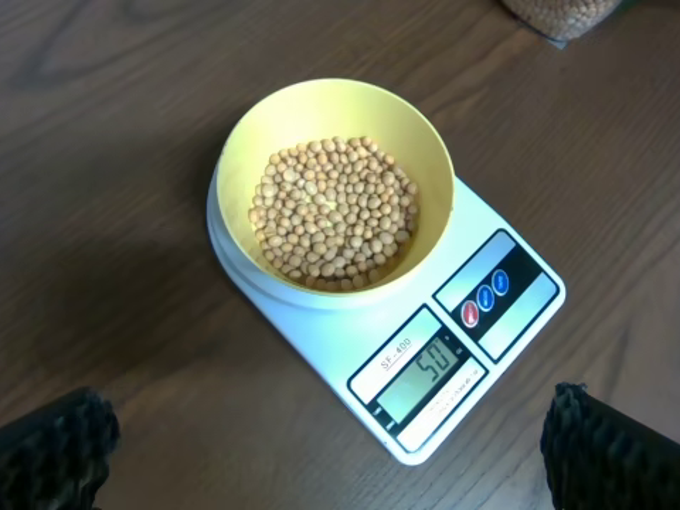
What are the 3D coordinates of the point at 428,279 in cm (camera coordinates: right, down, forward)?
(5.4, 1.5, 28.5)

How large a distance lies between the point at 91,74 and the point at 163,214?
133 millimetres

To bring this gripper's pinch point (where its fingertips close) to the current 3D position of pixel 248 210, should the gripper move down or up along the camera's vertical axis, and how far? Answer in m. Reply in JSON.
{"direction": "up", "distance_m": 0.060}

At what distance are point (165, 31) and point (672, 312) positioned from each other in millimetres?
425

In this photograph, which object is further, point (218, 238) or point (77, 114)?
point (77, 114)

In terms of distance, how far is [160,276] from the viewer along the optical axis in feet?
0.968

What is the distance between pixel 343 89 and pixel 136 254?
0.553ft

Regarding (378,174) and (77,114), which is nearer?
(378,174)

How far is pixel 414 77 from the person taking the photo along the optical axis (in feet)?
1.184

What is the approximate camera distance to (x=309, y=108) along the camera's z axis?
10.49 inches

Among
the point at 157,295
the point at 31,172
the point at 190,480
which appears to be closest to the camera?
the point at 190,480

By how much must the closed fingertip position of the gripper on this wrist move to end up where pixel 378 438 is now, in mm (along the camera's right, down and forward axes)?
(24, 68, 161)

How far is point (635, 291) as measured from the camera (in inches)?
12.41

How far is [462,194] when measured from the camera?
1.003 feet

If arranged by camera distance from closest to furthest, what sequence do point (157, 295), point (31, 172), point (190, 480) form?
point (190, 480)
point (157, 295)
point (31, 172)

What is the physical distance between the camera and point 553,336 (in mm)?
300

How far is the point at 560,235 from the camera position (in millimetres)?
324

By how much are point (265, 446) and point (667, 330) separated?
0.895 feet

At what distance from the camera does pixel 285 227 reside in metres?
0.266

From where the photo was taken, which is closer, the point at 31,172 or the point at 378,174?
the point at 378,174

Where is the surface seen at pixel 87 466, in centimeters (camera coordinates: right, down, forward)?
(-5.0, 4.2, 9.0)

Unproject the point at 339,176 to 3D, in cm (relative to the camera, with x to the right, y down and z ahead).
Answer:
(-0.1, -4.8, 28.1)

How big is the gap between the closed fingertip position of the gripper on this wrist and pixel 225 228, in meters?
0.144

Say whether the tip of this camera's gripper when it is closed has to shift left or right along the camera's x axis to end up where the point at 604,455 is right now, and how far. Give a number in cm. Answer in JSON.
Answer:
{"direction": "right", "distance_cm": 4.8}

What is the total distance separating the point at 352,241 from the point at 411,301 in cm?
5.3

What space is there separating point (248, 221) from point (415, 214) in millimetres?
96

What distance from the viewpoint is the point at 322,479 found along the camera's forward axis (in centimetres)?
26.2
